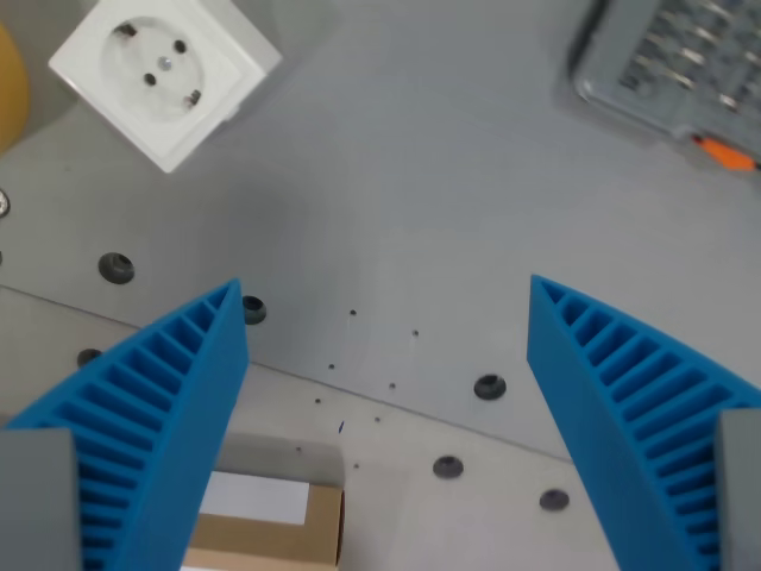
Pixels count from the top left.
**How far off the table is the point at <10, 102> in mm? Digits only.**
18

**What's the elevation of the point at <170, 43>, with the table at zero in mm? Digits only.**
32

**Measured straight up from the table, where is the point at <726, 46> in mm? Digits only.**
15

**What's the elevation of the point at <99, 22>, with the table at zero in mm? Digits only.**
46

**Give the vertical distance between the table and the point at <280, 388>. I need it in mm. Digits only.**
0

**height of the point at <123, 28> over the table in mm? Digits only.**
43

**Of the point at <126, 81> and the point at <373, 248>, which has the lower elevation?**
point at <373, 248>

